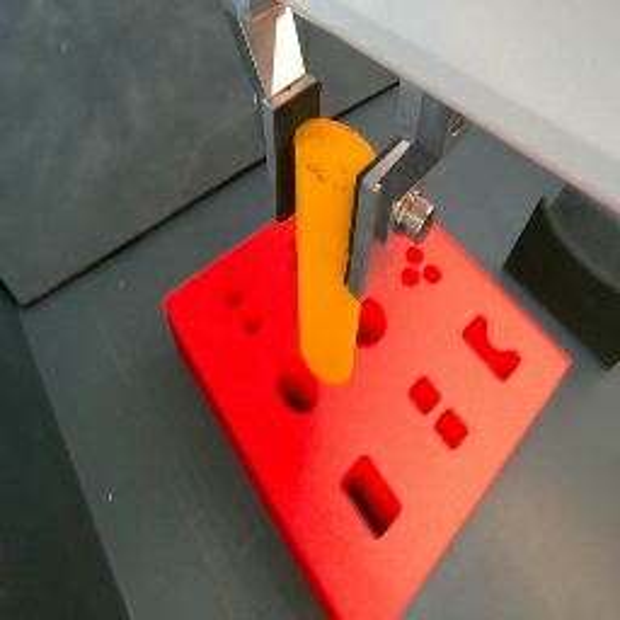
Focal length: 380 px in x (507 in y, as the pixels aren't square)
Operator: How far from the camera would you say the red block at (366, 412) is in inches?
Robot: 10.5 inches
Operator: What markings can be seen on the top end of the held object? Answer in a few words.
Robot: Small dark specks
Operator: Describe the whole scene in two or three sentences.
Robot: A metal two-jaw gripper holds an orange-yellow rod above a red block that has holes of several shapes cut into its top. The block rests on a dark grey surface, with a dark panel behind it and a black object off to the right.
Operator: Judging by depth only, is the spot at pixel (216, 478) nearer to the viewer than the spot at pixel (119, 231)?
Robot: yes
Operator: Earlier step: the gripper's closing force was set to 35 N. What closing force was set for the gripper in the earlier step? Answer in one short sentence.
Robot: The closing force was set to 35 N.
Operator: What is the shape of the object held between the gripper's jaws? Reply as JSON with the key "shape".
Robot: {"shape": "cylinder"}
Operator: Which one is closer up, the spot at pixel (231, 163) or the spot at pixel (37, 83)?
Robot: the spot at pixel (37, 83)
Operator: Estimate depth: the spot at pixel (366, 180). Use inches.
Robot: 4.3 inches
